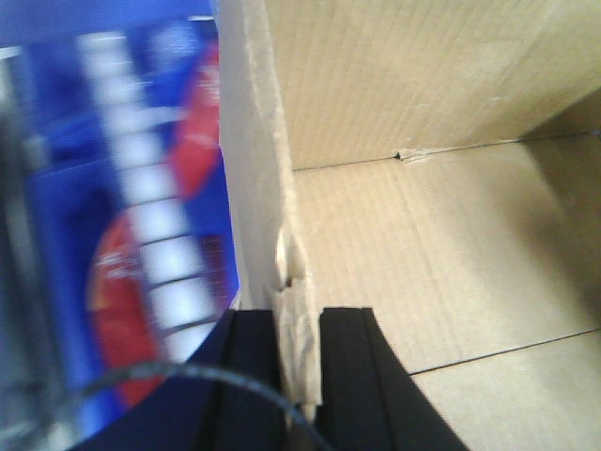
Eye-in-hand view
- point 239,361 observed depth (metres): 0.089
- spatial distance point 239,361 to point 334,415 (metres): 0.023
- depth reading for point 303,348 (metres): 0.087
